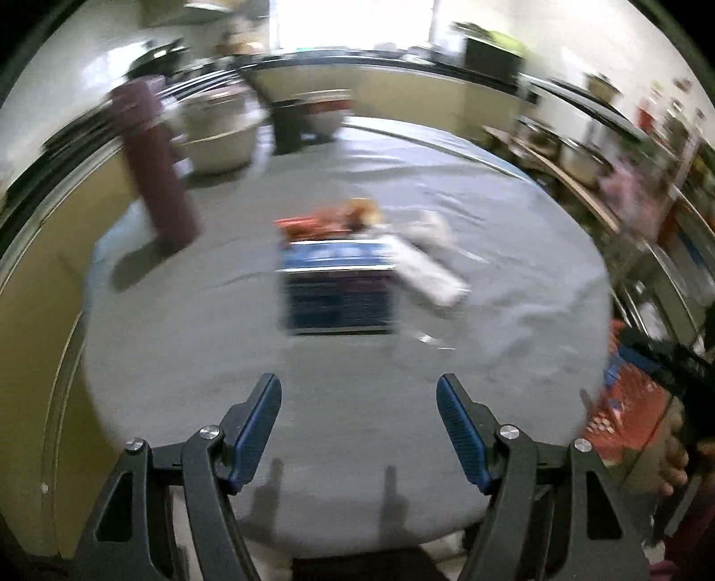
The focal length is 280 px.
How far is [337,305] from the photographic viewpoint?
22.0 centimetres

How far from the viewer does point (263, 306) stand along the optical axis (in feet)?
0.809

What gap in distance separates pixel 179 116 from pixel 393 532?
0.597m

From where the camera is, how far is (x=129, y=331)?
0.702 feet

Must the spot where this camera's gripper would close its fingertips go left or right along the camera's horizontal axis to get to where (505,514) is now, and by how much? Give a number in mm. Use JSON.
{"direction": "right", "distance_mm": 34}

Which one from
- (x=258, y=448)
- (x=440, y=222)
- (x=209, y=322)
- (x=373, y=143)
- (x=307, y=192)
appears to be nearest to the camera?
(x=258, y=448)

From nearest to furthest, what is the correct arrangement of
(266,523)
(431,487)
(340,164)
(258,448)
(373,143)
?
(258,448), (266,523), (431,487), (340,164), (373,143)

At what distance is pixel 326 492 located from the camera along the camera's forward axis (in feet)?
0.513

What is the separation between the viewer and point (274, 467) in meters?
0.163

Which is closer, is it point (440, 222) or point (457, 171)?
point (440, 222)

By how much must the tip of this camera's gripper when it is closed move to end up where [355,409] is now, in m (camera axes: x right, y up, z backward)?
(-0.001, -0.042, -0.065)

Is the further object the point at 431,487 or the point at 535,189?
the point at 535,189

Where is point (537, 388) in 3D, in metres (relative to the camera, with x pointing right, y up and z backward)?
(0.168, -0.076, -0.208)

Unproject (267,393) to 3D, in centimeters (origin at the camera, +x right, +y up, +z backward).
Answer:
(-3.5, -3.4, -10.0)

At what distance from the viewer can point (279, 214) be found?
334mm

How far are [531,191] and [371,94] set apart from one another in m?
1.223

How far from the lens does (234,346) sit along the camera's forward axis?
220mm

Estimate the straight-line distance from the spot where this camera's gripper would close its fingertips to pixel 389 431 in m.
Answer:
0.083

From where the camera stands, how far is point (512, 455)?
0.061 meters

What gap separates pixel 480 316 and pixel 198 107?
1.667ft

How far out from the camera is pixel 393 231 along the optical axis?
0.321 metres

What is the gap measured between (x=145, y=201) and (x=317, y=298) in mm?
238

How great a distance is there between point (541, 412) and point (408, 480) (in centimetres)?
13.6

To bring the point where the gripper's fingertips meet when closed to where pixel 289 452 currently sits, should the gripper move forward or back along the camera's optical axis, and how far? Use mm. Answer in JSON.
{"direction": "forward", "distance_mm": 41}

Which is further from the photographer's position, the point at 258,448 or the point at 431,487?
the point at 431,487

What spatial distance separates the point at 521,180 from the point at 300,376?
57.9 centimetres

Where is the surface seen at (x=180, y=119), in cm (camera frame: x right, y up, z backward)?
(-29.7, 31.5, -30.9)
